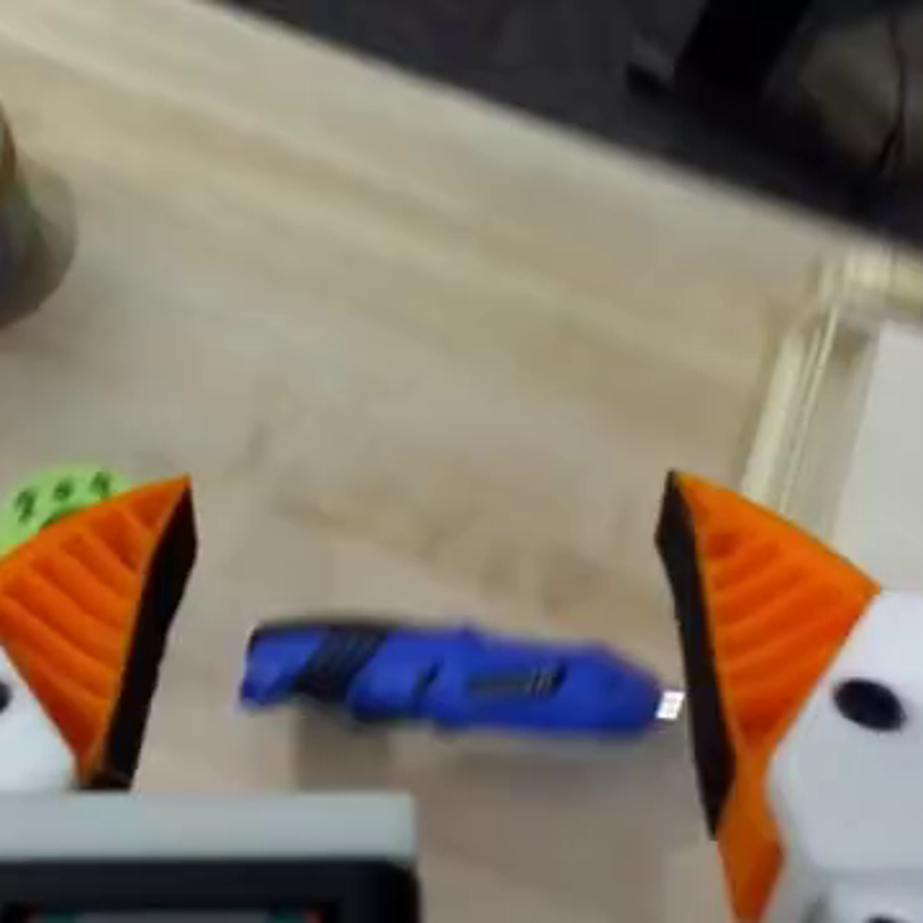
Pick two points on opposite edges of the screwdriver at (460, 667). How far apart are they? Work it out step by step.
Actual size ≈ 4.9 cm
Endpoints: (457, 730), (463, 628)
Apparent size = √((463 - 457)² + (730 - 628)²) = 102 px
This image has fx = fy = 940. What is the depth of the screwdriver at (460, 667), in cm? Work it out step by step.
Distance = focal length × actual size / apparent size = 940 × 4.9 / 102 = 45.2 cm
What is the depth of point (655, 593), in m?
0.507
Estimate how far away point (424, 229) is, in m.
0.581
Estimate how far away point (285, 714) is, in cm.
47.6
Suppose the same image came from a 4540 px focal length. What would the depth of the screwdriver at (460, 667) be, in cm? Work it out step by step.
Distance = focal length × actual size / apparent size = 4540 × 4.9 / 102 = 218.1 cm
